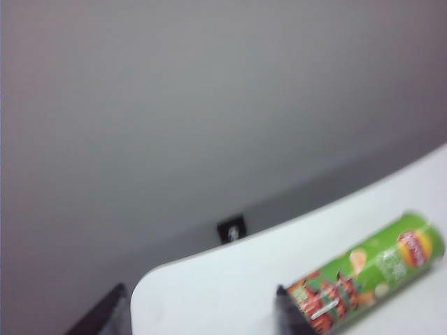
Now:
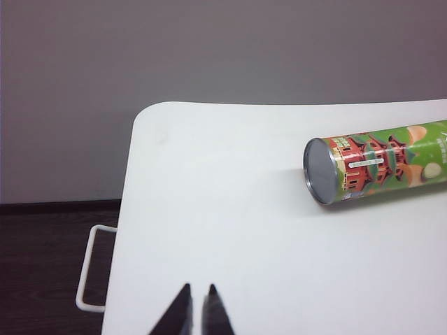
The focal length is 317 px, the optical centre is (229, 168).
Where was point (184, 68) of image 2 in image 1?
[165, 203]
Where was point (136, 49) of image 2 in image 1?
[120, 204]
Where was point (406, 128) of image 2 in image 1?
[349, 257]
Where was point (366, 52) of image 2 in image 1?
[313, 139]
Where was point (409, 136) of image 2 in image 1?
[353, 268]
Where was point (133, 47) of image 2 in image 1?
[117, 204]
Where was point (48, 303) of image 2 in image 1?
out of view
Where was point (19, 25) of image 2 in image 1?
[15, 221]
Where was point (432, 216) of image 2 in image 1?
[401, 324]
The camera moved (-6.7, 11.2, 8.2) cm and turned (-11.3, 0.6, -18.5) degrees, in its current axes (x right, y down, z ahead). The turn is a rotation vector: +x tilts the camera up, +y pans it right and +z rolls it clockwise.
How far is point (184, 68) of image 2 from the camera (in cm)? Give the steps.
Same point in image 1: (165, 203)
Lens distortion: small
Corrected for the turn = (165, 203) rotated by (11.3, -0.6, 18.5) degrees = (164, 119)
Shift in y = 119 - 68 = 51 px
Pixels from centre = 119 - 168 = -49 px
Depth = (focal length * move down - pixels from centre * move ahead) / shift = (317 * 11.2 - (-49) * 8.2) / 51 = (3550.4 - (-401.8)) / 51 = 3952.2 / 51 = 77.5 cm
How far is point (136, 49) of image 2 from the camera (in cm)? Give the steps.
Same point in image 1: (120, 204)
Lens distortion: small
Corrected for the turn = (120, 204) rotated by (11.3, -0.6, 18.5) degrees = (120, 105)
Shift in y = 105 - 49 = 56 px
Pixels from centre = 105 - 168 = -63 px
Depth = (focal length * move down - pixels from centre * move ahead) / shift = (317 * 11.2 - (-63) * 8.2) / 56 = (3550.4 - (-516.6)) / 56 = 4067 / 56 = 72.6 cm
